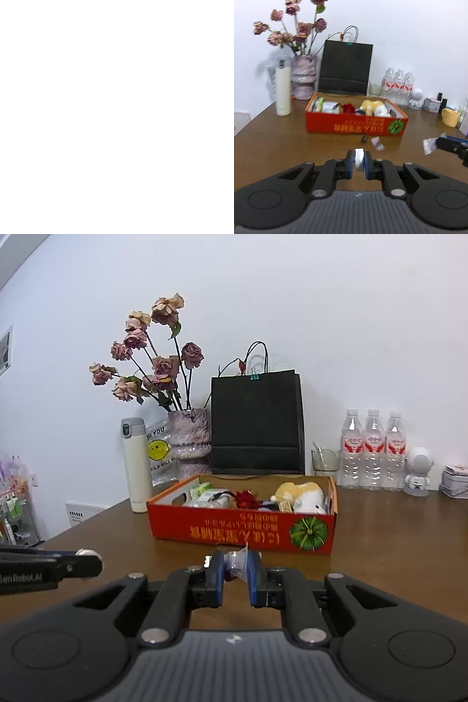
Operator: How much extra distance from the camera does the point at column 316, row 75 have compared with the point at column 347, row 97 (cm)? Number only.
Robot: 13.4
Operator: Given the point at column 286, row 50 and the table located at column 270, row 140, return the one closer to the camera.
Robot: table located at column 270, row 140
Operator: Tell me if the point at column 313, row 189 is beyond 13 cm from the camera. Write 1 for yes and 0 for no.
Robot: 0
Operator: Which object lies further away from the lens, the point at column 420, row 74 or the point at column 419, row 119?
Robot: point at column 420, row 74
